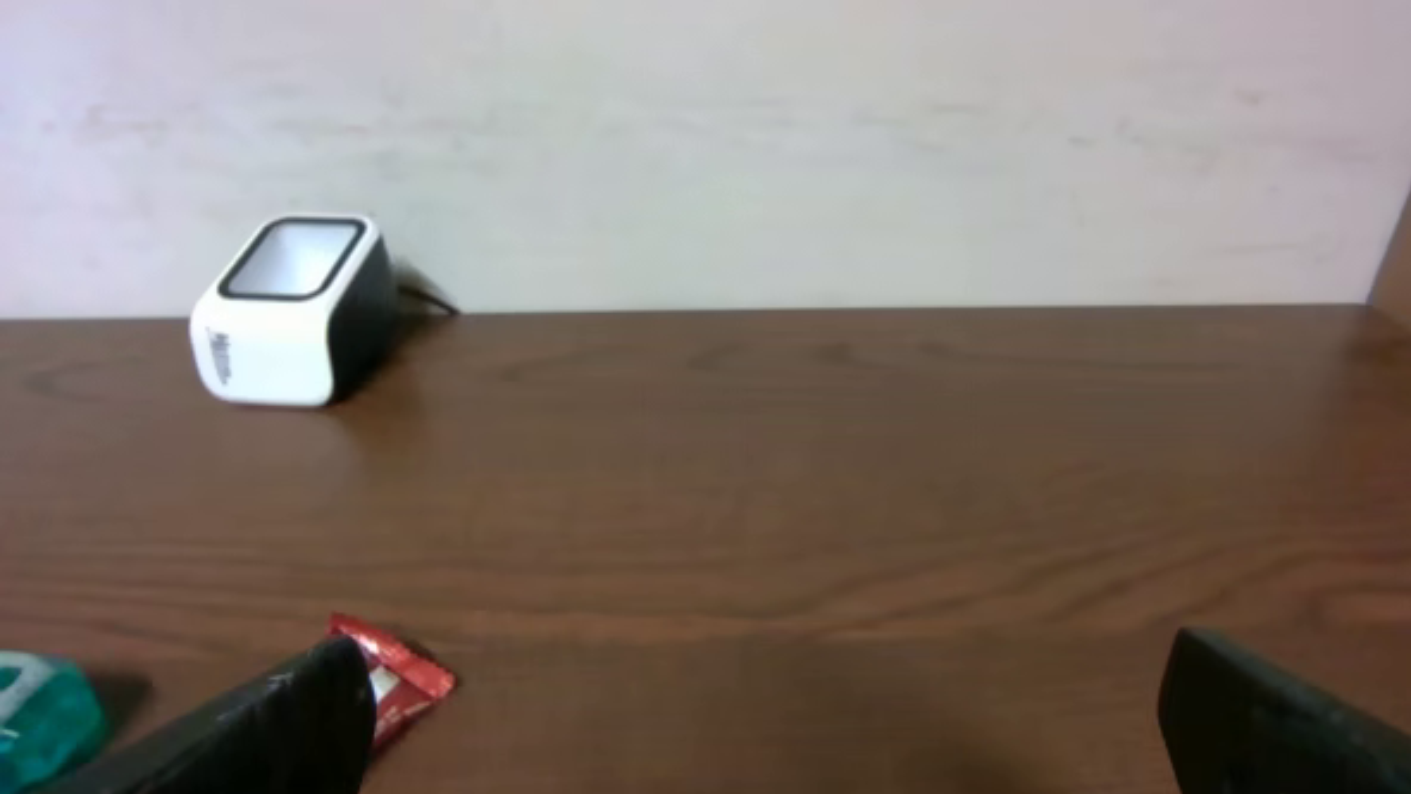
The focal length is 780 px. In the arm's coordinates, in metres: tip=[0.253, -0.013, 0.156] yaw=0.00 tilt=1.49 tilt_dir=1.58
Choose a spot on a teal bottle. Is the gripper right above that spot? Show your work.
Teal bottle: at (51, 711)
Spot straight below the gripper: below the picture
Error right in the picture ≈ -0.235 m
Error up in the picture ≈ 0.106 m
Picture right, in the arm's axes = (cos(yaw), sin(yaw)) = (cos(0.00), sin(0.00)) = (1.000, 0.000)
Picture up, in the arm's axes = (-sin(yaw), cos(yaw)) = (0.000, 1.000)
Move = error right × picture right + error up × picture up = -0.235 × (1.000, 0.000) + 0.106 × (0.000, 1.000) = (-0.235, 0.106) m
New position = tip + move = (0.253, -0.013) + (-0.235, 0.106) = (0.018, 0.093) m
Length of the move = √((-0.235)² + 0.106²) = 0.258 m
Lined up (within 0.02 m)? 0.258 ≥ 0.02, so no
